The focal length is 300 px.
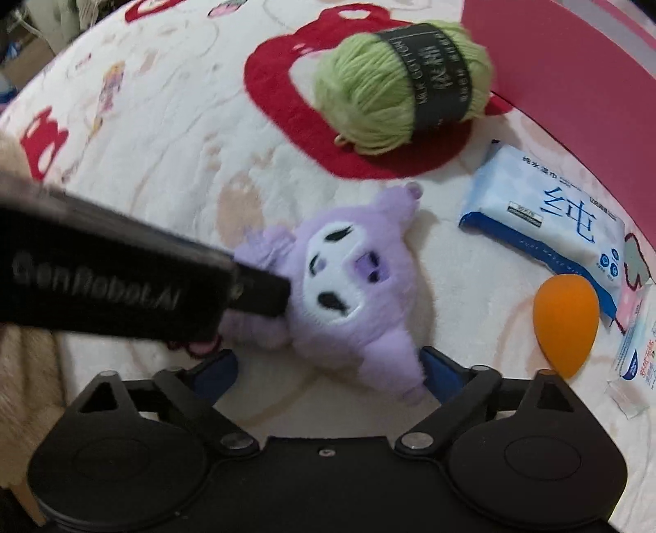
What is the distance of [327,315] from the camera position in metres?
0.123

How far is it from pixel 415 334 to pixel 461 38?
184mm

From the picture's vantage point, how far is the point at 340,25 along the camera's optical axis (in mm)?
235

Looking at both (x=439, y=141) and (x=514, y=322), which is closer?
(x=514, y=322)

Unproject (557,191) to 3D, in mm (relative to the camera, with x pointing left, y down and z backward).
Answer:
(-148, -59, -148)

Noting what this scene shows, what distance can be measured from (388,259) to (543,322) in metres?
0.097

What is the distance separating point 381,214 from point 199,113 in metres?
0.181

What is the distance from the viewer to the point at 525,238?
147 mm

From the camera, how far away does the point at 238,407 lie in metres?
0.144

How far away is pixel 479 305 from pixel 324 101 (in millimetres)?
151

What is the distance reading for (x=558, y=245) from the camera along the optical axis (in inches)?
5.34

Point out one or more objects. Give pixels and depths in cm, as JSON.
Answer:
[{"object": "plush toy", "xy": [349, 287], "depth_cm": 12.2}]

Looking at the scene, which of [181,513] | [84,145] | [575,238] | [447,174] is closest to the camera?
[181,513]

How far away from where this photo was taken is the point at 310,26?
24.1 cm

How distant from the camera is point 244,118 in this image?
19.8 cm

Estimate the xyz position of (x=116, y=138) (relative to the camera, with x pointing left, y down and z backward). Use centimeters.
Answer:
(19.6, -13.5, -21.1)

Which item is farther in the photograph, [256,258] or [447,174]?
[447,174]

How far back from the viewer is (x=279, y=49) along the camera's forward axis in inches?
8.99
